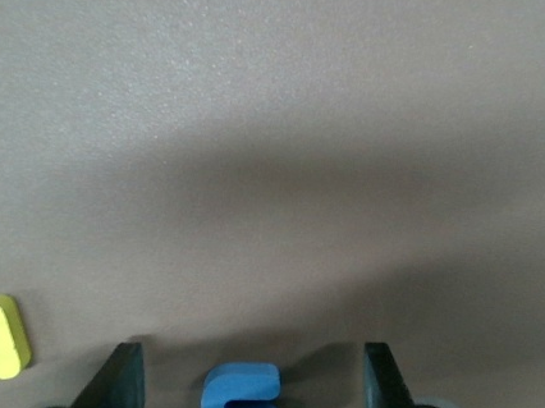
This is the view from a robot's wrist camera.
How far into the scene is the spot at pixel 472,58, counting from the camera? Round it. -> In camera coordinates, the spot at pixel 472,58 has a depth of 15 cm.
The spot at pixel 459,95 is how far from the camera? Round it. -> The image puts the spot at pixel 459,95 at a depth of 15 cm.
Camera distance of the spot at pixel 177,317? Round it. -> Looking through the camera, the spot at pixel 177,317 is about 16 cm away.
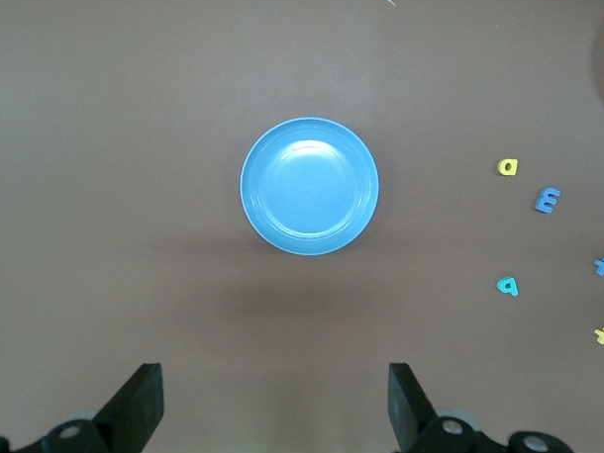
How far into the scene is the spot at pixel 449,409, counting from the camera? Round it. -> In camera coordinates, the spot at pixel 449,409 has a depth of 63 cm.
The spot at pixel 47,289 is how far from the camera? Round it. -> The image puts the spot at pixel 47,289 at a depth of 60 cm.
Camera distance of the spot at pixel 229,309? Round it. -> Looking through the camera, the spot at pixel 229,309 is about 61 cm away.
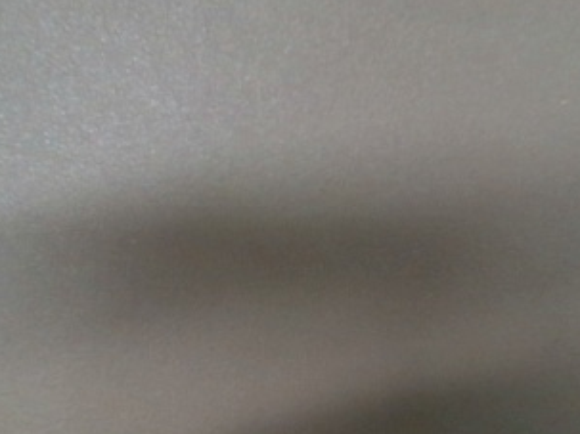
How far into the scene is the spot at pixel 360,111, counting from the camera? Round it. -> In camera coordinates, the spot at pixel 360,111 has a depth of 17 cm.
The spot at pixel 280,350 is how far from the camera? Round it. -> The image puts the spot at pixel 280,350 at a depth of 17 cm.
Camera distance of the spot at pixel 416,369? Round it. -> Looking through the camera, the spot at pixel 416,369 is about 17 cm away.
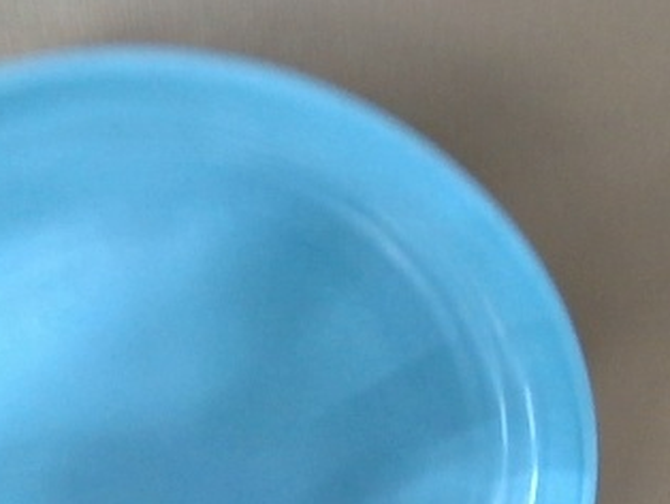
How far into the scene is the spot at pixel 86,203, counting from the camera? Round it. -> In camera coordinates, the spot at pixel 86,203 has a depth of 17 cm.
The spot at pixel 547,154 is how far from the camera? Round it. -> The image puts the spot at pixel 547,154 at a depth of 20 cm.
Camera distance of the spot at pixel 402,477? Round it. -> Looking through the camera, the spot at pixel 402,477 is about 20 cm away.
